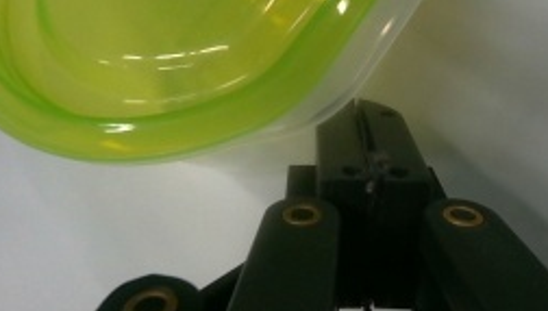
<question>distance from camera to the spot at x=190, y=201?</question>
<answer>14.0 cm.</answer>
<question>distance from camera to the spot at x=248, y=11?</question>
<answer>14.7 cm.</answer>
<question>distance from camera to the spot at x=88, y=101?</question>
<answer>15.7 cm.</answer>
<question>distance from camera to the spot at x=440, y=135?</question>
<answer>12.2 cm.</answer>
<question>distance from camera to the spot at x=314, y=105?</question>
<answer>12.3 cm.</answer>
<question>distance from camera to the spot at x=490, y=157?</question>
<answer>11.6 cm.</answer>
